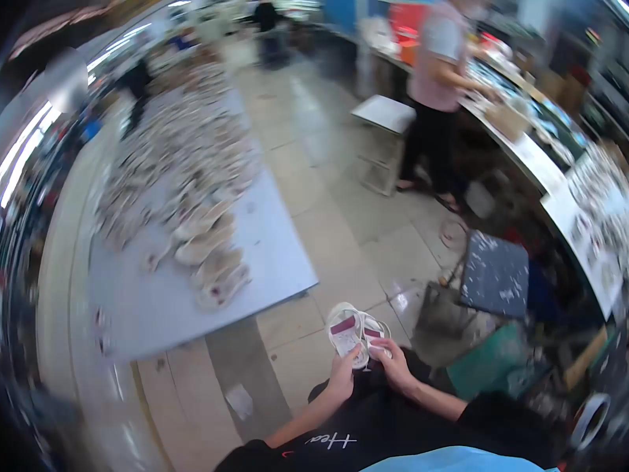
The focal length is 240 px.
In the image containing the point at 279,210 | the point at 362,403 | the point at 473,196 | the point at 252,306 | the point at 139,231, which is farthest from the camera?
the point at 473,196

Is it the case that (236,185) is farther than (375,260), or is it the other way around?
(375,260)

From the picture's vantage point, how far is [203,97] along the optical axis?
54.20 inches

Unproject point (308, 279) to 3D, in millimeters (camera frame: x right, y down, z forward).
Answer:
(-20, 138, 763)

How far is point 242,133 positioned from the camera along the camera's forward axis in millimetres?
1093

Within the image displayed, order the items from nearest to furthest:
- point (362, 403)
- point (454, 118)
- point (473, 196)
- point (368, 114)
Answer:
point (362, 403), point (368, 114), point (454, 118), point (473, 196)

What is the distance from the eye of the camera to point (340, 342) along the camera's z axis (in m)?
0.517

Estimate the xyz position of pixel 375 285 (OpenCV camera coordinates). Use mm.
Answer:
(354, 294, 1374)

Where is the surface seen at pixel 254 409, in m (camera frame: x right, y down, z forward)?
(-0.368, 0.998, 1.105)

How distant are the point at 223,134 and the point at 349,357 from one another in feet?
3.766

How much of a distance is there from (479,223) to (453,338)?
34.38 inches

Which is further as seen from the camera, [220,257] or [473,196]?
[473,196]

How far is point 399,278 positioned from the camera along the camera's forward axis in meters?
1.371

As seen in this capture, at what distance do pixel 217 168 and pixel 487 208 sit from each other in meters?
1.730

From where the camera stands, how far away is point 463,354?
3.349ft

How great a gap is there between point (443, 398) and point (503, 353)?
1055 millimetres

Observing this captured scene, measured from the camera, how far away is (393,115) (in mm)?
1157

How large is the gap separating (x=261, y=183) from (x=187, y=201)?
0.323 metres

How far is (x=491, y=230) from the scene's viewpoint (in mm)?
1411

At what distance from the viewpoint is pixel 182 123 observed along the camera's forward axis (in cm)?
118.9

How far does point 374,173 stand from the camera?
5.435ft

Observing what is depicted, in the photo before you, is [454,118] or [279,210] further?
[454,118]

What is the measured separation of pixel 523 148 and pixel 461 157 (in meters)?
0.635
